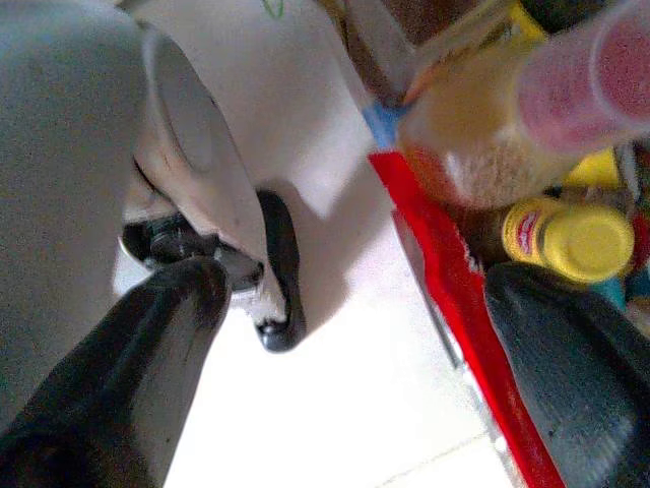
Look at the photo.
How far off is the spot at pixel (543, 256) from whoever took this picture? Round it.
0.19 m
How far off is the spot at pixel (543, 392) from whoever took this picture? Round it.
0.08 m
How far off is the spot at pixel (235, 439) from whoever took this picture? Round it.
0.57 m
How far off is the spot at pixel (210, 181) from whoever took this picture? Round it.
0.22 m
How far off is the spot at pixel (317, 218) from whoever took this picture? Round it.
0.55 m
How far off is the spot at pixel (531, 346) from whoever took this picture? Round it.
0.08 m
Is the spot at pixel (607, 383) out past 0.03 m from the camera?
Yes
